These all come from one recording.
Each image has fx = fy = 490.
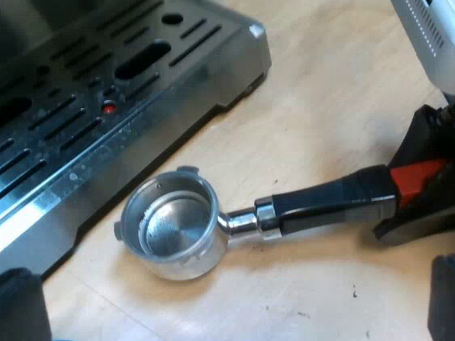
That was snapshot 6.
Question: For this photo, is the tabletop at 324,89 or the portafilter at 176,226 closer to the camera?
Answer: portafilter

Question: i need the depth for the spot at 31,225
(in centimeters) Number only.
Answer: 29.1

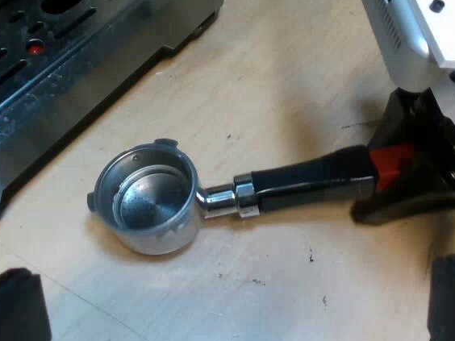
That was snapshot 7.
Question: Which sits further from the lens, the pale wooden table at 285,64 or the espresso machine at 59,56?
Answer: pale wooden table

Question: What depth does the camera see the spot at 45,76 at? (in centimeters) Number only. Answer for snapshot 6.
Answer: 37.3

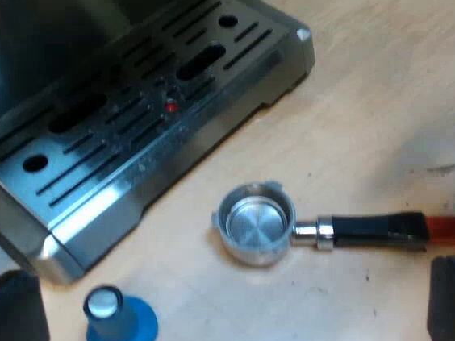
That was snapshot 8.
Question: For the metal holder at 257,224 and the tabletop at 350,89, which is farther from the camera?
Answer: tabletop

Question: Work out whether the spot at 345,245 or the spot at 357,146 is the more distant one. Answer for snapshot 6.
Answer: spot at 357,146

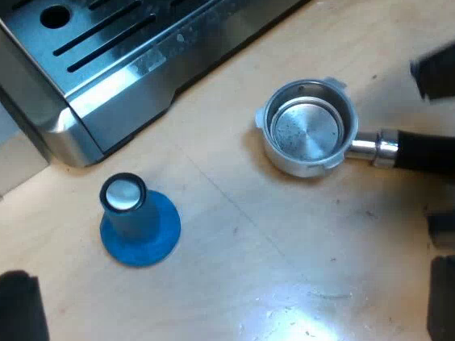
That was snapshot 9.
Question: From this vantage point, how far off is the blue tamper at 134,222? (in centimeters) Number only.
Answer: 26.7

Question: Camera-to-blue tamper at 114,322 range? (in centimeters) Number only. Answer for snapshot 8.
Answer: 30.8

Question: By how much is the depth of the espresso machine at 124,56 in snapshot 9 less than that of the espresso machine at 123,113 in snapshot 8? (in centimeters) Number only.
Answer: 10.1

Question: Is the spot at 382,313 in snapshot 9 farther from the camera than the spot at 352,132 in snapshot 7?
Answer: No

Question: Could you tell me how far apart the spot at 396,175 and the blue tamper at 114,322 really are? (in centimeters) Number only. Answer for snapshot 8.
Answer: 27.2

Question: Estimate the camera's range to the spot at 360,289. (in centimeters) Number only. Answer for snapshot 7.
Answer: 29.7

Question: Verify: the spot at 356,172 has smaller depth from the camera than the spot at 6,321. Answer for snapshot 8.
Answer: No

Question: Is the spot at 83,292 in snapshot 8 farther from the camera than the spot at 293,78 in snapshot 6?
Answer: No

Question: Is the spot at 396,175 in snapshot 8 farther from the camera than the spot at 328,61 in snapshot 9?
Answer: Yes

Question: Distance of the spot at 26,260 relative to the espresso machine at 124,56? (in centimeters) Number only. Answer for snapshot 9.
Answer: 14.3

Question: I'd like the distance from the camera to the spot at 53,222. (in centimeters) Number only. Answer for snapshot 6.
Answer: 30.2

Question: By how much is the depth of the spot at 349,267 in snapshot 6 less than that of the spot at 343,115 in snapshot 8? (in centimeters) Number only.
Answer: 14.4

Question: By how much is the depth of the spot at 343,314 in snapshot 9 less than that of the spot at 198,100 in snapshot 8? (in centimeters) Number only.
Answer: 11.3

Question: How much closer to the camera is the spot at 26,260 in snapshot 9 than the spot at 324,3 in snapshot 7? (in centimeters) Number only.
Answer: 13.5

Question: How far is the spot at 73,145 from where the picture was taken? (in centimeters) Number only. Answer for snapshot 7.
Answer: 33.2

